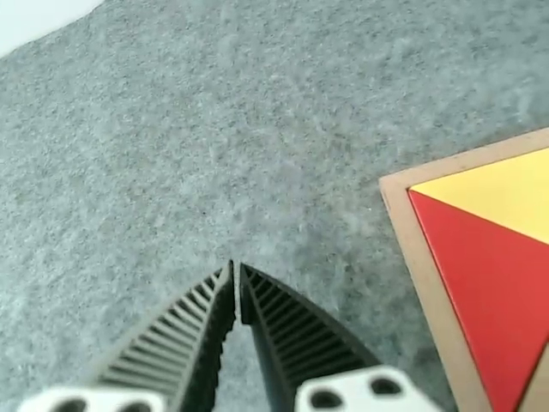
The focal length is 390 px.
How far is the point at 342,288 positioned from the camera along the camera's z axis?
15.7cm

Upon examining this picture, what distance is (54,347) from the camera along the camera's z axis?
0.187m

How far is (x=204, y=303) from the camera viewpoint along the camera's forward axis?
0.101 meters

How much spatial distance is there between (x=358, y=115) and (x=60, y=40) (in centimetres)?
24.8

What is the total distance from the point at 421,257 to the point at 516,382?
5.0cm

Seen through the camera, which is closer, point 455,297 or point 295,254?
point 455,297

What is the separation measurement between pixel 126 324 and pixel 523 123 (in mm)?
196

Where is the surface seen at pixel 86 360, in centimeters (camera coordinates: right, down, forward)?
(-8.6, 7.0, 17.9)

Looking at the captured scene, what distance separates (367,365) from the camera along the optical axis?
3.14 inches

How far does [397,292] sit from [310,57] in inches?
5.40

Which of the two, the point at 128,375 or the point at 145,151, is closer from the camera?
the point at 128,375

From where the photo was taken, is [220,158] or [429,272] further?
[220,158]

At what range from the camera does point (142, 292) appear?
0.185 m

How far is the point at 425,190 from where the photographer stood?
160mm

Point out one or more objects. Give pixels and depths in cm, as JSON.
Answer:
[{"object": "tray", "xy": [396, 200], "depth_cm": 16.3}]

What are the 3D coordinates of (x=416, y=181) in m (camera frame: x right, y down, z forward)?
(0.060, -0.011, 0.163)

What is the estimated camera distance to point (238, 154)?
0.203 meters

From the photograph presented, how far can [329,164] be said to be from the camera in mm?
184
